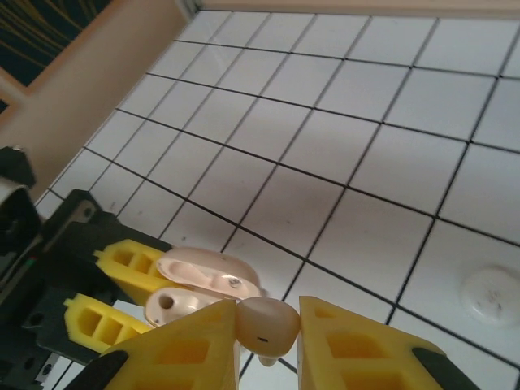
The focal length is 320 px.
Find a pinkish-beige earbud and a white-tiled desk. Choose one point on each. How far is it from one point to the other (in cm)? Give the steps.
Pinkish-beige earbud: pixel (266, 323), depth ~ 8.1 cm
White-tiled desk: pixel (366, 162), depth ~ 38.6 cm
Difference in the image plane ~ 14.6 cm
Depth difference = 38.6 - 8.1 = 30.5 cm
Distance = sqrt(difference in the image plane**2 + depth difference**2) = sqrt(14.6**2 + 30.5**2) = 33.8 cm
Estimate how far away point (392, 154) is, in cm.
37.8
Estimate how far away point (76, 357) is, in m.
0.139
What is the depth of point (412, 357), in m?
0.059
